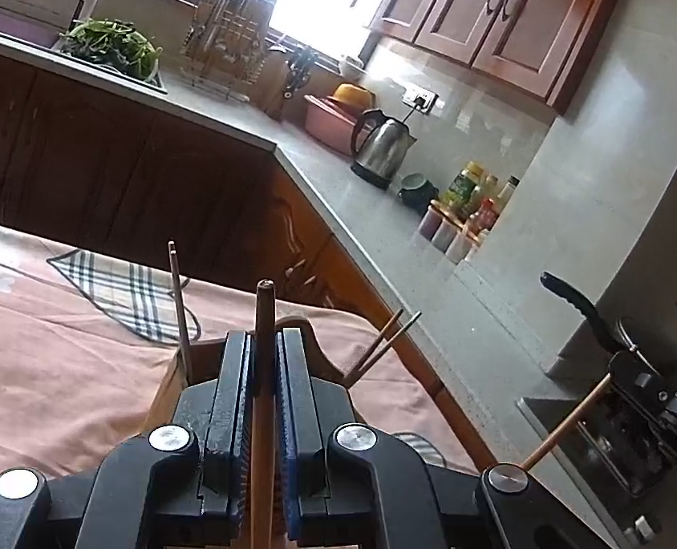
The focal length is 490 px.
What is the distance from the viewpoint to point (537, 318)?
38.45 inches

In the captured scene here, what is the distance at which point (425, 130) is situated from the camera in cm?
171.7

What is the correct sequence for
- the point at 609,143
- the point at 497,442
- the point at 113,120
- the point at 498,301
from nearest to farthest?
the point at 497,442 → the point at 609,143 → the point at 498,301 → the point at 113,120

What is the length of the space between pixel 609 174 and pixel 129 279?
2.960ft

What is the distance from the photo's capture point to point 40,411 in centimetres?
34.5

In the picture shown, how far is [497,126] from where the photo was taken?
1.45 metres

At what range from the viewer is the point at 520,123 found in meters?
1.38

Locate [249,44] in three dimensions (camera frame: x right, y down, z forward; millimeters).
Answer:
(-288, -786, 1548)

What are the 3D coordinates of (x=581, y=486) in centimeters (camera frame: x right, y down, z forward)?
(35.2, 30.4, 59.6)

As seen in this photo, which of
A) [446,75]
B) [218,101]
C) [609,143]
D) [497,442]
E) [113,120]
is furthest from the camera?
[446,75]

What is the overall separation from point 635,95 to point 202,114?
1.08 m

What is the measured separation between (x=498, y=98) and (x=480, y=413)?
44.74 inches

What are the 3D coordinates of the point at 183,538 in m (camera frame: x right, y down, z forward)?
(-0.023, 0.044, 0.070)

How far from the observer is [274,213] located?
130.0 centimetres

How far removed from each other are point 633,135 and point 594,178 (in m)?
0.12

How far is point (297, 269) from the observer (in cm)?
115.2

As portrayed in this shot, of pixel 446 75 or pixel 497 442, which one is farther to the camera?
pixel 446 75

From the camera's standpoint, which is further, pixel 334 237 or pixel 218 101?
pixel 218 101

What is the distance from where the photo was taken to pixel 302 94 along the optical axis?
1.79 meters

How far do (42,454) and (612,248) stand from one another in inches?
37.63

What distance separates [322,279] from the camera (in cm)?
107.5

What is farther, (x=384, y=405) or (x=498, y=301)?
(x=498, y=301)

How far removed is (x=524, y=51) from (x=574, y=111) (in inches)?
8.12
